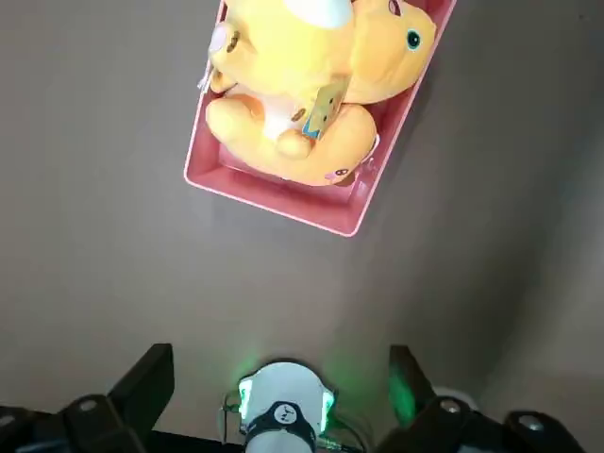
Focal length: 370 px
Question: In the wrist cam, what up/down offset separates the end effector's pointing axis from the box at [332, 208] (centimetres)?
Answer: 4 up

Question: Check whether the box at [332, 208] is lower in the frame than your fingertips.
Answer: no

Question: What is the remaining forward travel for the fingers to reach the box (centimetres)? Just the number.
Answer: 39

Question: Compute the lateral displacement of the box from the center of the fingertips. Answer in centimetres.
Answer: 4 right

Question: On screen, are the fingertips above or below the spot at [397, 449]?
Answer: above

